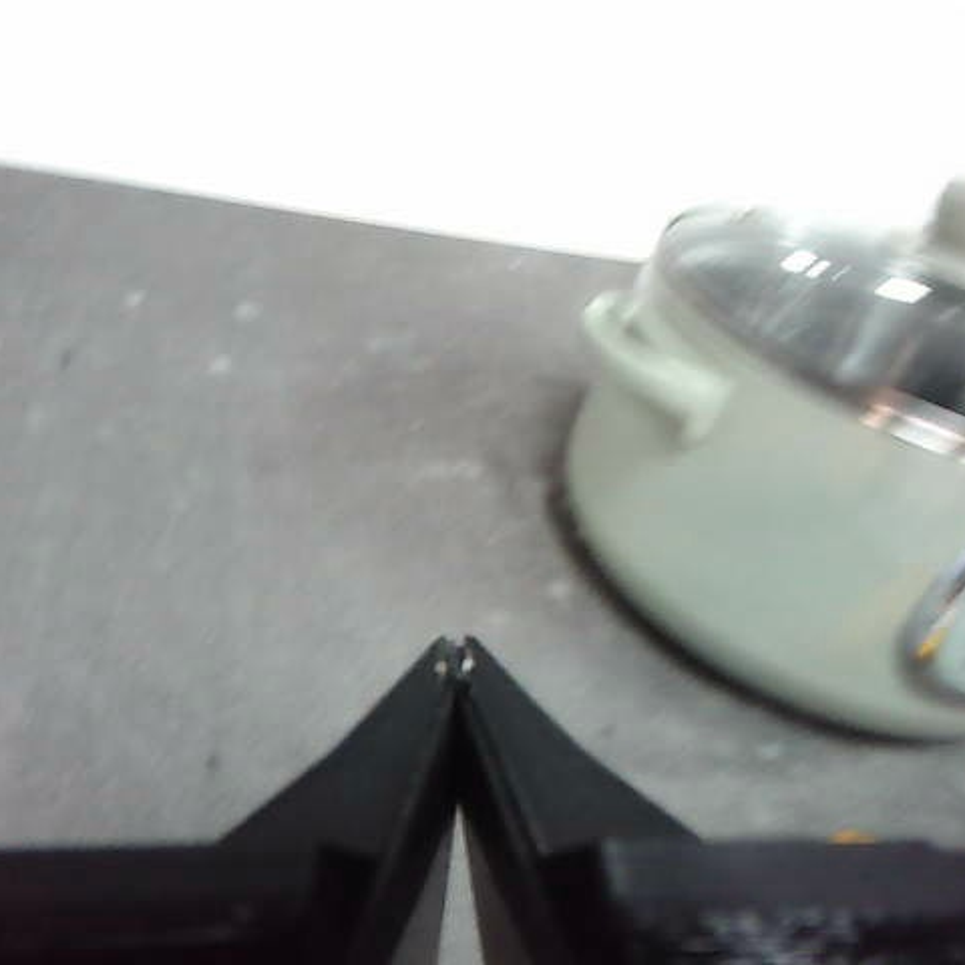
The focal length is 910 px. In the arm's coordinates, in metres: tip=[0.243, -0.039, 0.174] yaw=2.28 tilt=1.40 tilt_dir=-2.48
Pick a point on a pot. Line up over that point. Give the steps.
Pot: at (805, 543)
Going straight down, the gripper lands: below the image
Gap right in the image ≈ 0.141 m
Gap up in the image ≈ 0.164 m
Image right, in the arm's axes = (cos(yaw), sin(yaw)) = (cos(2.28), sin(2.28)) = (-0.651, 0.759)
Image up, in the arm's axes = (-sin(yaw), cos(yaw)) = (-0.759, -0.651)
Move = gap right × image right + gap up × image up = 0.141 × (-0.651, 0.759) + 0.164 × (-0.759, -0.651) = (-0.216, 0.000) m
New position = tip + move = (0.243, -0.039) + (-0.216, 0.000) = (0.027, -0.039) m
Distance to move = √((-0.216)² + 0.000²) = 0.216 m
Lined up before moving (within 0.02 m)? 0.216 ≥ 0.02, so no
